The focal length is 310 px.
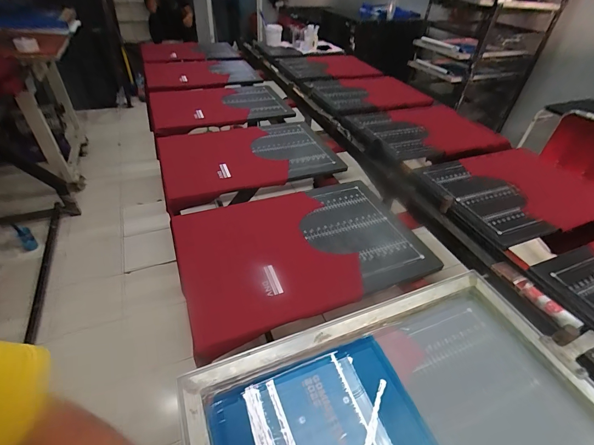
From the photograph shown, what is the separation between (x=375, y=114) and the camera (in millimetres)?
1408

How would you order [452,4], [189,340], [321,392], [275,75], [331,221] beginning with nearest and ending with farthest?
[321,392] < [331,221] < [189,340] < [275,75] < [452,4]

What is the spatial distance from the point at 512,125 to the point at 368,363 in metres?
2.35

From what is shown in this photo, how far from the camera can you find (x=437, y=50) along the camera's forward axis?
2.07 metres

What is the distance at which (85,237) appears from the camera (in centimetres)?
179.3

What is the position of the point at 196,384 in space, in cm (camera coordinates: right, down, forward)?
(-16.4, 26.3, 50.7)

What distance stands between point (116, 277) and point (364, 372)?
5.066 feet

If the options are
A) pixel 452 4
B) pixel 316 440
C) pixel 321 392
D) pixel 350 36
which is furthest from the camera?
pixel 350 36

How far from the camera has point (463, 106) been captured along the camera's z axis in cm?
236.1

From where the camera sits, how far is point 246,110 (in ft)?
4.33

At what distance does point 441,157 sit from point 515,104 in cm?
149.5

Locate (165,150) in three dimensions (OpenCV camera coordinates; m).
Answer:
(-0.473, -0.261, 1.129)

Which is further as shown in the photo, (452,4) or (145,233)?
(452,4)

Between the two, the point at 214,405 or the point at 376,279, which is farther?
the point at 376,279

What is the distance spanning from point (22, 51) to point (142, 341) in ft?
4.68

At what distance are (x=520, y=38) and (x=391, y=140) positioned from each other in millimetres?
1464

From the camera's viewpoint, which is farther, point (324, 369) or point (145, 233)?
point (145, 233)

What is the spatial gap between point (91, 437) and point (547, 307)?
81.5 cm

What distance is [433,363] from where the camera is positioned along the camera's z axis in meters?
0.58

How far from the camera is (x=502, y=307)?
2.155ft

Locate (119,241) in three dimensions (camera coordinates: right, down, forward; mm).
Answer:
(-1037, 114, 1830)

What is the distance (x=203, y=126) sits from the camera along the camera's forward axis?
1.25 meters

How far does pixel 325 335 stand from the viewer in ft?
1.92
